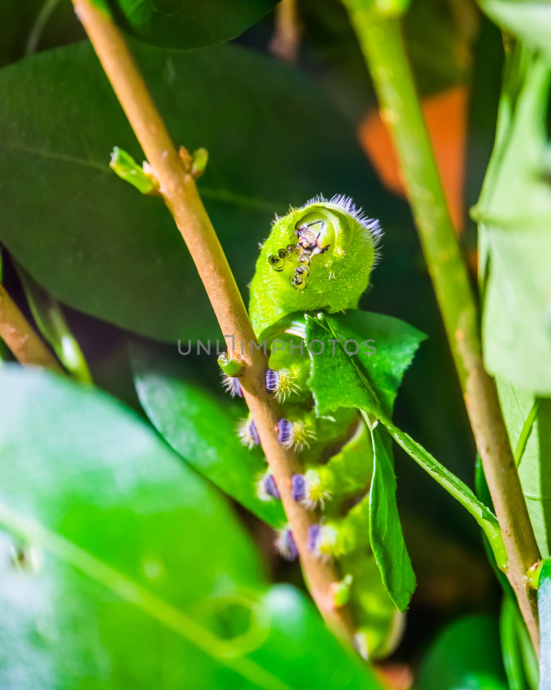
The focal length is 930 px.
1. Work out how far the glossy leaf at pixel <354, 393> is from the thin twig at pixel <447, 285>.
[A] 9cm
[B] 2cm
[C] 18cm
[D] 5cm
B
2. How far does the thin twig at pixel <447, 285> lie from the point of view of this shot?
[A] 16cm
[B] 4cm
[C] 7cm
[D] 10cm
D
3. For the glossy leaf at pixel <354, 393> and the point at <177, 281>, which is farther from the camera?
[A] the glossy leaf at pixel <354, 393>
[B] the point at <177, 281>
B
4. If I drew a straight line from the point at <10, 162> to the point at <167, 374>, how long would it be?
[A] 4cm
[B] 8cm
A
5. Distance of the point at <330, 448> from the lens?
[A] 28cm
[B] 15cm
B
